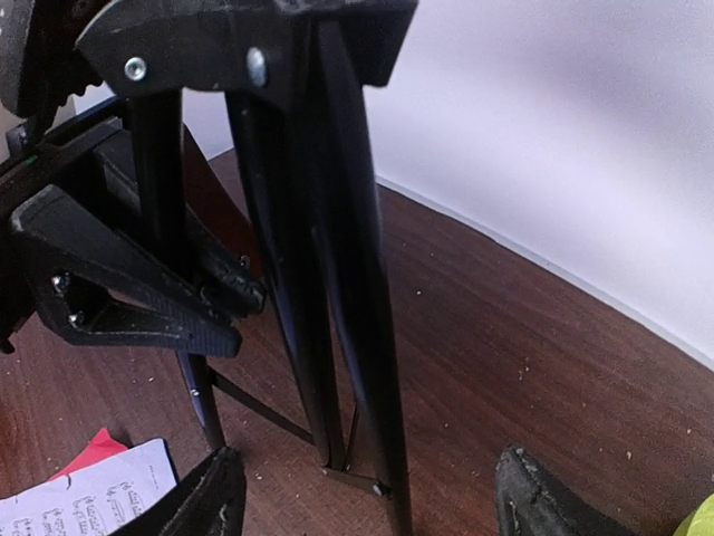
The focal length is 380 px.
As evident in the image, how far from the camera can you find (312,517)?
0.25 meters

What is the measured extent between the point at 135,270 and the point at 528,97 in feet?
1.35

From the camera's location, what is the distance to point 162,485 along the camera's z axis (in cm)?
26.1

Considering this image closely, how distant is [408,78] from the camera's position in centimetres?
46.5

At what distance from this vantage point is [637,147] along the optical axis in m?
0.30

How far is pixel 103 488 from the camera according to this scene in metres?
0.25

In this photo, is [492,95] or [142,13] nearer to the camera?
[142,13]

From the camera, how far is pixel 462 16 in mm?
360

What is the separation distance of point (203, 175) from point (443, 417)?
0.32m

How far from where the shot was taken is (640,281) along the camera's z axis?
14.35 inches

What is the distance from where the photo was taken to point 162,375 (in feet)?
1.13

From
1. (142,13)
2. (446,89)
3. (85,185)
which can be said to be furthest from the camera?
(446,89)

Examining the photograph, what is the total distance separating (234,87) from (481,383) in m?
0.34

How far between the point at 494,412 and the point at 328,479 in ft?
0.51

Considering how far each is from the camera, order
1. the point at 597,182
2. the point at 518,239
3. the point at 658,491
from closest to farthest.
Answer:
the point at 658,491 → the point at 597,182 → the point at 518,239

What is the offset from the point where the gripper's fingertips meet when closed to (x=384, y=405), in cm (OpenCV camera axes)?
(0.4, -1.7, 0.6)

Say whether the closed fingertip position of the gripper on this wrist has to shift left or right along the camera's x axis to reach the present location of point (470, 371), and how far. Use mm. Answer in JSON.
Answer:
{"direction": "right", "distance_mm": 101}

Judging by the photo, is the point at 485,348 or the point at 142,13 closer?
the point at 142,13

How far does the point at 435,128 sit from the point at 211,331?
449mm

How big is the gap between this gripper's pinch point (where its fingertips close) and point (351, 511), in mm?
214

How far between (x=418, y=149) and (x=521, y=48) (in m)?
0.21

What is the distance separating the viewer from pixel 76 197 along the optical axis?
0.329ft

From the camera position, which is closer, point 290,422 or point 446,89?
point 290,422

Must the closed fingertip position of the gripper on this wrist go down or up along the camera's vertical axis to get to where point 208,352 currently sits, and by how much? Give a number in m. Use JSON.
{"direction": "up", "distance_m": 0.027}

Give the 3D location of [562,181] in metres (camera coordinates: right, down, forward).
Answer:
(0.230, -0.096, 0.386)

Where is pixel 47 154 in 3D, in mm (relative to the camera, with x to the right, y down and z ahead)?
(-105, -37, 92)

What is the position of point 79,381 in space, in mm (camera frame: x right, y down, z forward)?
(-323, 132, 334)
